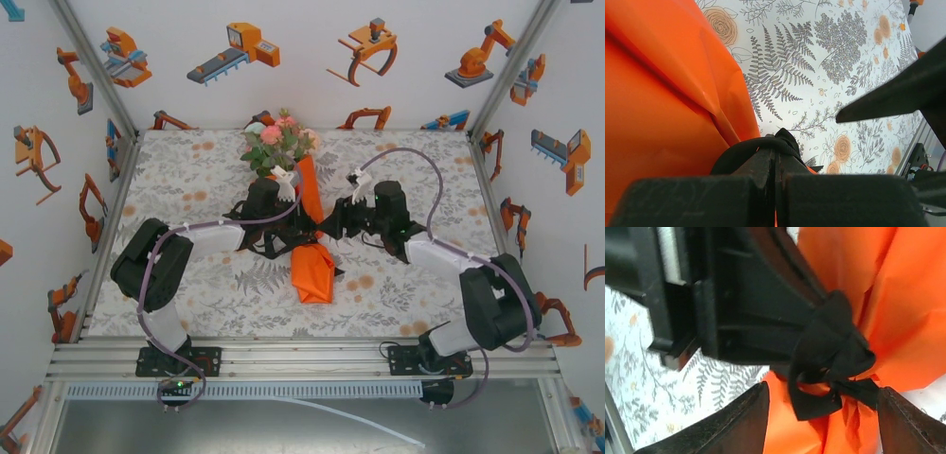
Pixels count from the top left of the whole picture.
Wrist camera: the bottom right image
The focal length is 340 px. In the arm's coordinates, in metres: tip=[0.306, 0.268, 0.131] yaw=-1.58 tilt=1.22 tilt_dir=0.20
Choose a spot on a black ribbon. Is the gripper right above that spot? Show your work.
Black ribbon: at (829, 359)
Going straight down, the gripper lands at: (904, 416)
Offset right in the image ≈ -0.013 m
Offset up in the image ≈ 0.023 m
Image right, in the arm's axes = (cos(yaw), sin(yaw)) = (cos(-1.58), sin(-1.58)) = (-0.009, -1.000)
Image up, in the arm's axes = (-sin(yaw), cos(yaw)) = (1.000, -0.009)
Move = offset right * image right + offset up * image up = -0.013 * (-0.009, -1.000) + 0.023 * (1.000, -0.009) = (0.023, 0.013) m
New position = tip + move = (0.306, 0.268) + (0.023, 0.013) = (0.329, 0.281) m
Length of the move = sqrt(0.023^2 + 0.013^2) = 0.026 m
Lined up (within 0.02 m)? 0.026 >= 0.02, so no
